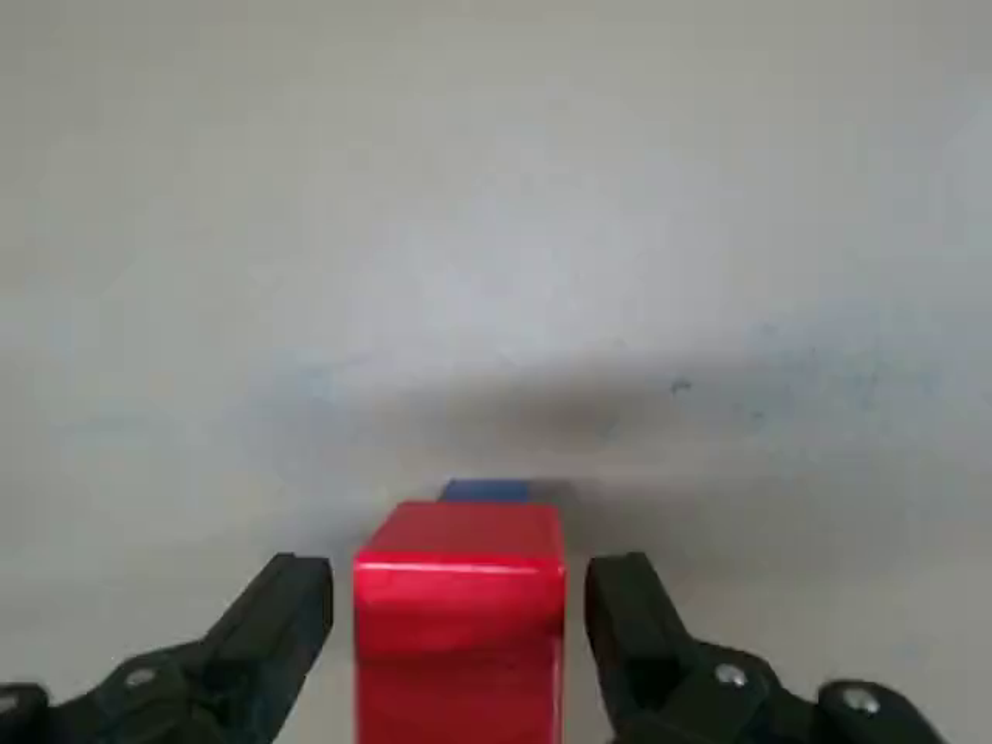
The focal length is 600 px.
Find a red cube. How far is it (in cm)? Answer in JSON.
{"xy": [459, 582], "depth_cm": 12.8}
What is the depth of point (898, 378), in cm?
23.1
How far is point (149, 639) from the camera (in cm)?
25.5
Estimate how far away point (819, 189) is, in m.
0.230
